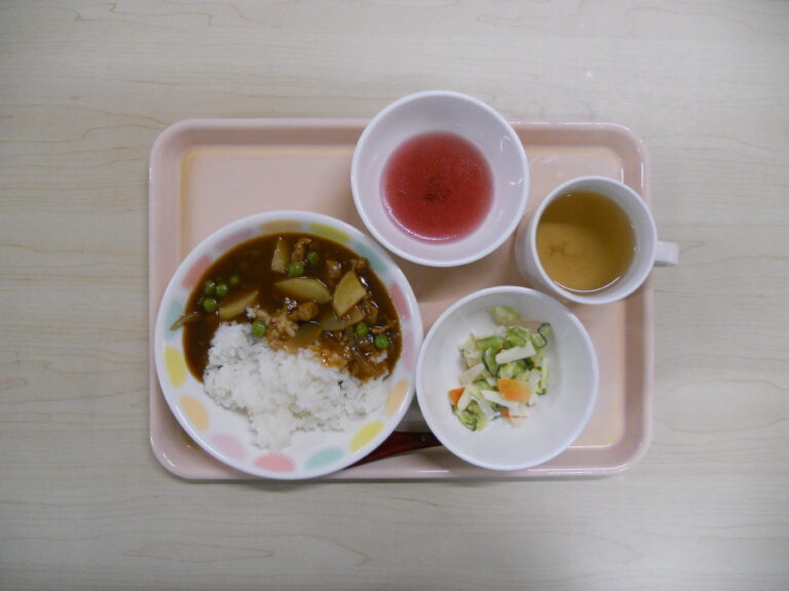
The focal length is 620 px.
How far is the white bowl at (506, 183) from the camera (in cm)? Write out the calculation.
Edges: (350, 179), (530, 179)
Real span ≈ 12.6 cm
Apparent span = 530 - 350 = 180 px
Distance from the camera = focal length · real span / apparent span = 620 · 12.6 / 180 = 43.4 cm
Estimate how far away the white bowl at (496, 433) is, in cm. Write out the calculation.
Edges: (506, 286), (507, 471)
Real span ≈ 13.0 cm
Apparent span = √((507 - 506)² + (471 - 286)²) = 185 px
Distance from the camera = focal length · real span / apparent span = 620 · 13.0 / 185 = 43.6 cm
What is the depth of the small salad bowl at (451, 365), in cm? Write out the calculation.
Edges: (506, 286), (507, 471)
Real span ≈ 13.0 cm
Apparent span = √((507 - 506)² + (471 - 286)²) = 185 px
Distance from the camera = focal length · real span / apparent span = 620 · 13.0 / 185 = 43.6 cm
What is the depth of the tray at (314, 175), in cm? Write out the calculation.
Edges: (148, 299), (651, 299)
Real span ≈ 36.5 cm
Apparent span = 651 - 148 = 503 px
Distance from the camera = focal length · real span / apparent span = 620 · 36.5 / 503 = 45.0 cm
